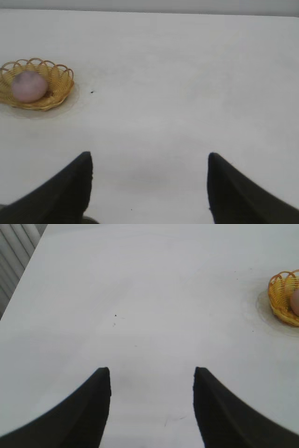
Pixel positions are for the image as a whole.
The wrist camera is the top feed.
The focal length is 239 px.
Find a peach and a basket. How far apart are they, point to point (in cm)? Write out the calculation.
Peach: pixel (29, 86), depth ≈ 39.5 cm
Basket: pixel (60, 86), depth ≈ 42.9 cm
Difference in the image plane ≈ 3.9 cm
Depth difference = 42.9 − 39.5 = 3.4 cm
Distance = √(difference in the image plane² + depth difference²) = √(3.9² + 3.4²) = 5.2 cm
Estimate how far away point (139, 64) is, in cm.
48.3
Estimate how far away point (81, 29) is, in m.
0.58
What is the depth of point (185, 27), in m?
0.57
